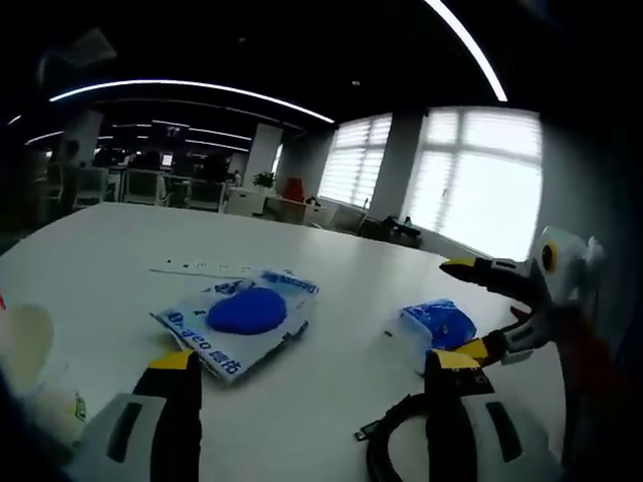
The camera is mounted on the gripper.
**Question:** Where along the depth axis is the spot at pixel (393,233), counting from the camera?
**Answer:** 230 cm

**Question:** Find the depth of the spot at pixel (392,322).
**Answer:** 33 cm

**Question:** Calculate the distance from the spot at pixel (288,155) to the spot at pixel (324,290).
**Answer:** 630 cm

**Question:** What depth does the camera see the spot at pixel (324,290) at?
**Answer:** 40 cm

**Question:** Depth comparison between the spot at pixel (288,155) and the spot at pixel (358,182): which is farther?
**Answer:** the spot at pixel (288,155)

**Question:** Tell me the distance between the spot at pixel (283,244) and the spot at pixel (393,233).
**Answer:** 193 cm

**Question:** From the camera's point of view, is the spot at pixel (227,135) more than 770 cm away? (Y/N)
**Answer:** N

**Question:** From where this photo was taken, how far away is the spot at pixel (283,244)?
**Answer:** 64 cm

